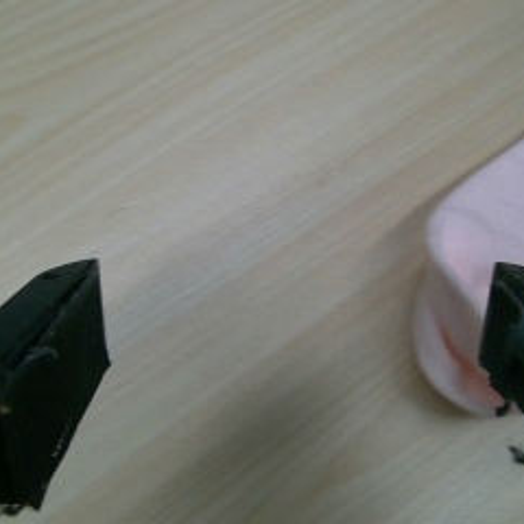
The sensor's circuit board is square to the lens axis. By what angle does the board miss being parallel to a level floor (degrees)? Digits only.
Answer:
23
